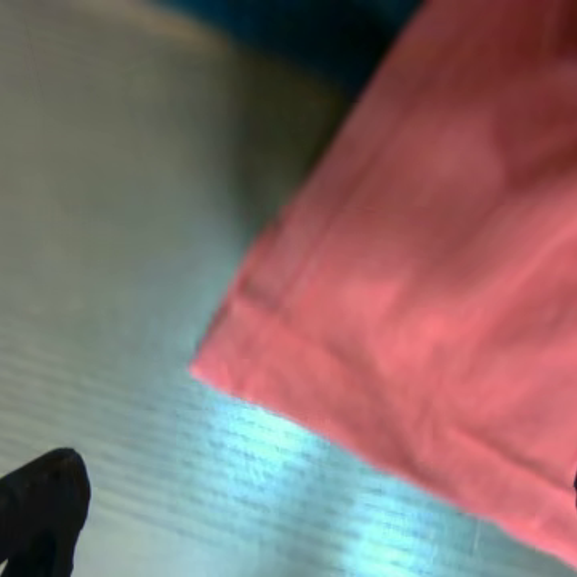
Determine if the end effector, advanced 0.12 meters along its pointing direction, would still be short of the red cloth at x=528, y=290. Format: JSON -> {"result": false}
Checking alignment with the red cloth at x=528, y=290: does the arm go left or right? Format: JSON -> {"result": "right"}
